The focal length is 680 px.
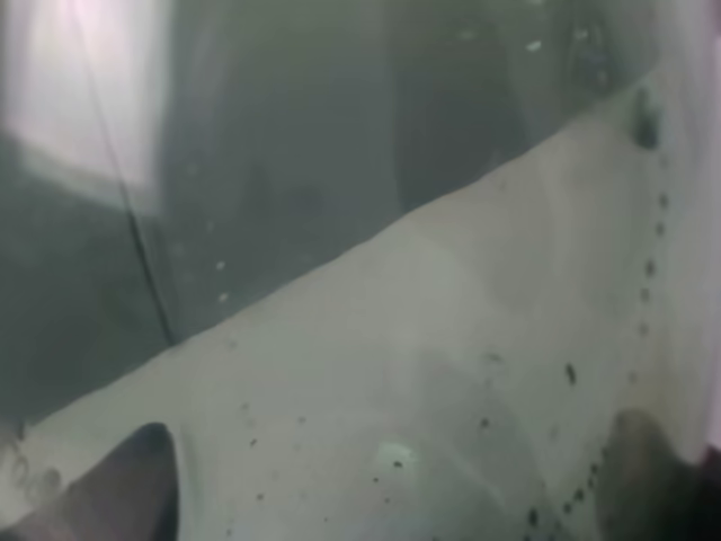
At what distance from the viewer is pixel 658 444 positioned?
10.6 centimetres

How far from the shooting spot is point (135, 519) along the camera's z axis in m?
0.107

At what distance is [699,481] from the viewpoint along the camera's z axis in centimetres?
9.4

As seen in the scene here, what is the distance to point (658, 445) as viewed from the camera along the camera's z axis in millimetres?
106
